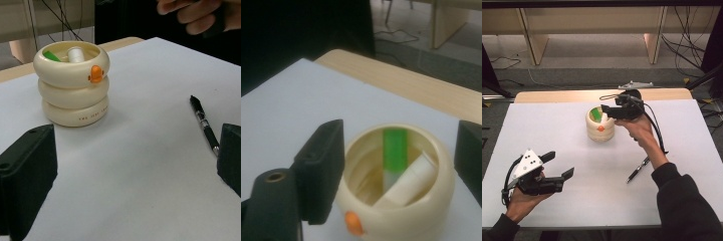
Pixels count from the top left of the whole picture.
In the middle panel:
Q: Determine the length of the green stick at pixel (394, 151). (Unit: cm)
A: I make the green stick at pixel (394, 151) about 4.9 cm.
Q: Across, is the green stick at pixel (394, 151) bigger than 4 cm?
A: No
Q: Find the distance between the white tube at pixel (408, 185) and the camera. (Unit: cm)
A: 18.4 cm from the camera.
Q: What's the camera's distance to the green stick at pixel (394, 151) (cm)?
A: Looks like 20.3 cm.
